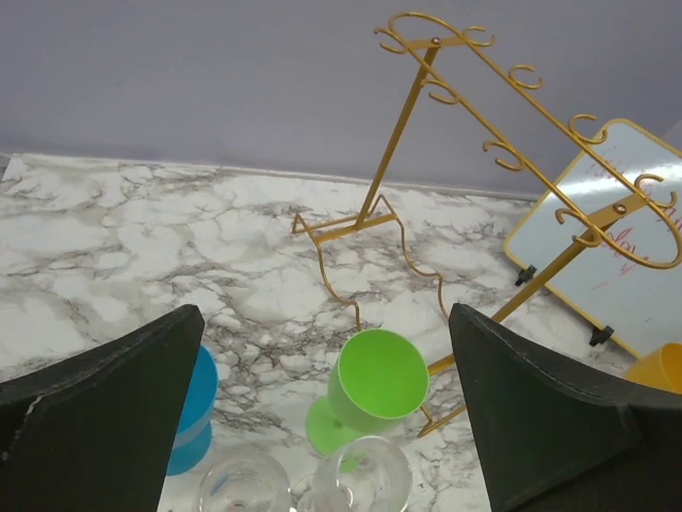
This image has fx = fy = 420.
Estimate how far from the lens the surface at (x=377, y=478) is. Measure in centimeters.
Roughly 33.4 centimeters
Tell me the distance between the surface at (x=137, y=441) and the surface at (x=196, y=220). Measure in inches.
Roughly 21.5 inches
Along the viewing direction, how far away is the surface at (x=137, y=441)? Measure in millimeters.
Roughly 104 millimeters
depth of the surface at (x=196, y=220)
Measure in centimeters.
Roughly 61.3 centimeters
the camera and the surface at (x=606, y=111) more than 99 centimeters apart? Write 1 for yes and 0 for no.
0
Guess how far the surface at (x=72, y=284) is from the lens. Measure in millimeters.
Roughly 505 millimeters
